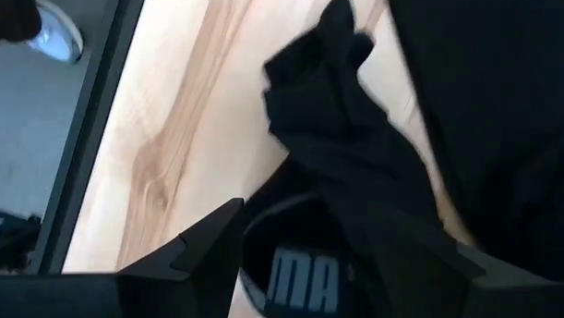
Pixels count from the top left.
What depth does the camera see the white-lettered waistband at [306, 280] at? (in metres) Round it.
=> approx. 0.14 metres
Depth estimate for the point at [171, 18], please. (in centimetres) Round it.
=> approx. 18 centimetres
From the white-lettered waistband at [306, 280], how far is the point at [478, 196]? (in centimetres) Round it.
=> approx. 14 centimetres
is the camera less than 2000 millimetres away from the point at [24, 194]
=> yes
